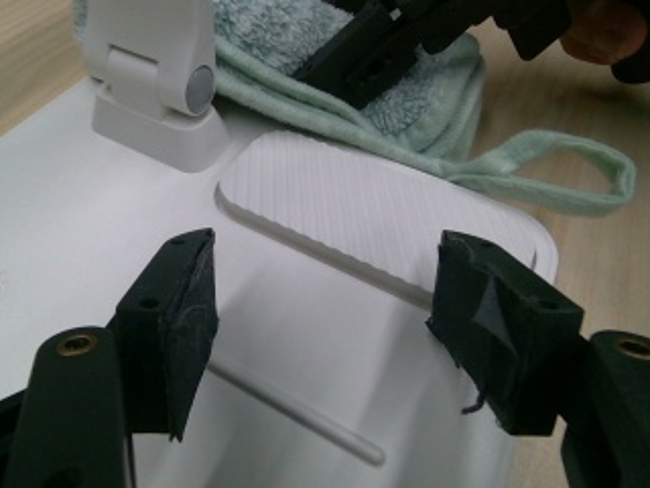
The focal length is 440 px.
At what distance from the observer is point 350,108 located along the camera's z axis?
5.59 inches

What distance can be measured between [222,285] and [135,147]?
61 millimetres

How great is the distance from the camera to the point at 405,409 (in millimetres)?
103

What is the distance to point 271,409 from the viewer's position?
99mm

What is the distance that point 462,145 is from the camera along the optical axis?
0.16 metres

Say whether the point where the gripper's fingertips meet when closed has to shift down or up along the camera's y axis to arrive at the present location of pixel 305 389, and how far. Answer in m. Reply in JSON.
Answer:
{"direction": "down", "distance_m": 0.026}

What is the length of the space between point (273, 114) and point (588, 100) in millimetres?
153

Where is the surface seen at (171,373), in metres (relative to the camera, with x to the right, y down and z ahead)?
(-0.023, 0.020, 0.065)

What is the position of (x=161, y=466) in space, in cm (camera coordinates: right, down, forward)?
(-3.2, 4.3, 8.2)

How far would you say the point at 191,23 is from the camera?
104 millimetres

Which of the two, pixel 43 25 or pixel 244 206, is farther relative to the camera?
pixel 43 25

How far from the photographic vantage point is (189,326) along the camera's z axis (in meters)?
0.07

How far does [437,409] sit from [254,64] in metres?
0.11

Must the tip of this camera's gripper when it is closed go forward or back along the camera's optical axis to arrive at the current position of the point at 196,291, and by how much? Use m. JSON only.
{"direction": "back", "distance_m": 0.038}

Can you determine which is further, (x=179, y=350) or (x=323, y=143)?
(x=323, y=143)

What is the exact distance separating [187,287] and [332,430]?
0.160 feet

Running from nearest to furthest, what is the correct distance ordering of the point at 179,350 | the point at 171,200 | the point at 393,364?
1. the point at 179,350
2. the point at 393,364
3. the point at 171,200

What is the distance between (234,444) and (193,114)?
86 mm

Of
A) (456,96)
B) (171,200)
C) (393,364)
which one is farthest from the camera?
(456,96)

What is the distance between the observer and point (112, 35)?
111 mm

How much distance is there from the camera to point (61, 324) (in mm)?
99

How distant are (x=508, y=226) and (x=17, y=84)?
7.94 inches

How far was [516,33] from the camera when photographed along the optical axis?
15.3 cm

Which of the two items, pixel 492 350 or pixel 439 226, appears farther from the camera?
pixel 439 226

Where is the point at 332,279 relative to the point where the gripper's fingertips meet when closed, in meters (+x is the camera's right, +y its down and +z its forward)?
(0.001, 0.002, 0.005)

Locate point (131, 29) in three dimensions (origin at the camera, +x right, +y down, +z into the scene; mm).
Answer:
(-50, -55, 109)

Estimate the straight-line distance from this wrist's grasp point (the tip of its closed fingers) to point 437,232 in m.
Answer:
0.03
